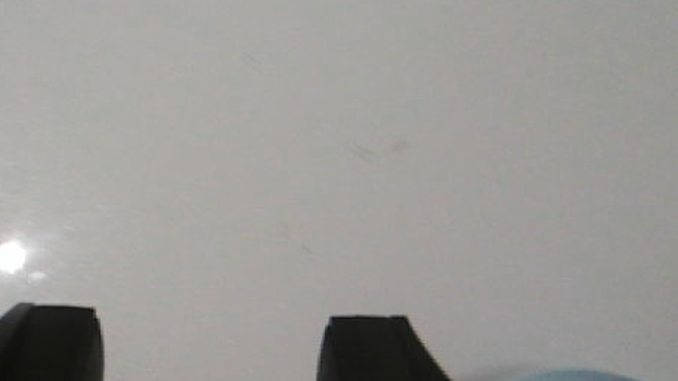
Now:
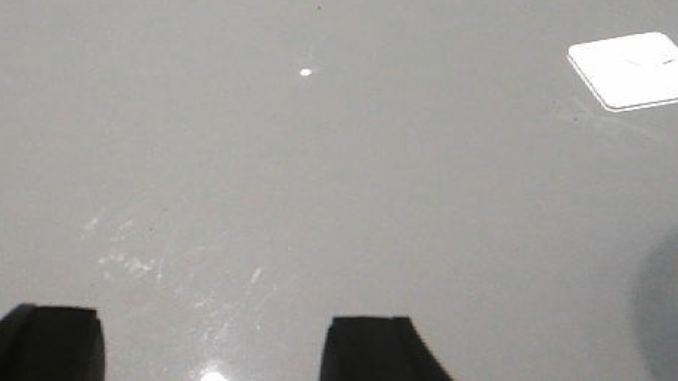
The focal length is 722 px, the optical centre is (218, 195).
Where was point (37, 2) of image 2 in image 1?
out of view
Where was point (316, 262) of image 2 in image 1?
out of view
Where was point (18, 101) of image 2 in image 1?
out of view
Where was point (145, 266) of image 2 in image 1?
out of view
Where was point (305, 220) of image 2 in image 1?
out of view
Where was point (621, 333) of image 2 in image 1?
out of view
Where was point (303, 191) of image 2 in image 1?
out of view
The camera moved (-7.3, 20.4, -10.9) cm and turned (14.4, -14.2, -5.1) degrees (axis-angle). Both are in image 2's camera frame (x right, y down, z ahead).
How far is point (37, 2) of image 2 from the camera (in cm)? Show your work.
In image 1: out of view, so can't triangulate
Estimated depth ≈ 70.3 cm
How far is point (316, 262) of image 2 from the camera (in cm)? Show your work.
In image 1: out of view, so can't triangulate
Estimated depth ≈ 43.1 cm
